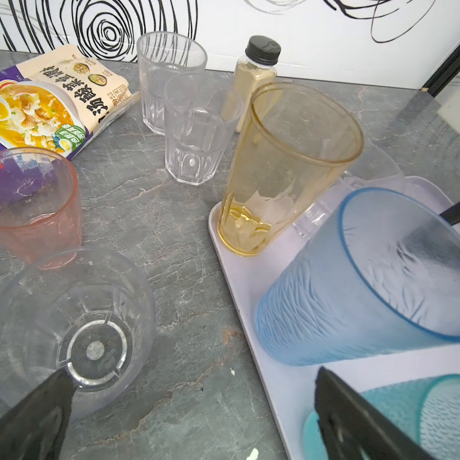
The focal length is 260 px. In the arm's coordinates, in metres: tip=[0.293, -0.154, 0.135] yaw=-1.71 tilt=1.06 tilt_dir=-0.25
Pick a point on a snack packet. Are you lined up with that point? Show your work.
Snack packet: at (47, 101)
Going straight down, the gripper lands at: (159, 401)
Error right in the picture ≈ -0.156 m
Error up in the picture ≈ 0.289 m
Picture right, in the arm's axes = (cos(yaw), sin(yaw)) = (cos(-1.71), sin(-1.71)) = (-0.139, -0.990)
Picture up, in the arm's axes = (-sin(yaw), cos(yaw)) = (0.990, -0.139)
Move = error right * picture right + error up * picture up = -0.156 * (-0.139, -0.990) + 0.289 * (0.990, -0.139) = (0.308, 0.114) m
New position = tip + move = (0.293, -0.154) + (0.308, 0.114) = (0.601, -0.040) m
Distance to move = sqrt(0.308^2 + 0.114^2) = 0.328 m
Lined up (within 0.02 m)? 0.328 >= 0.02, so no
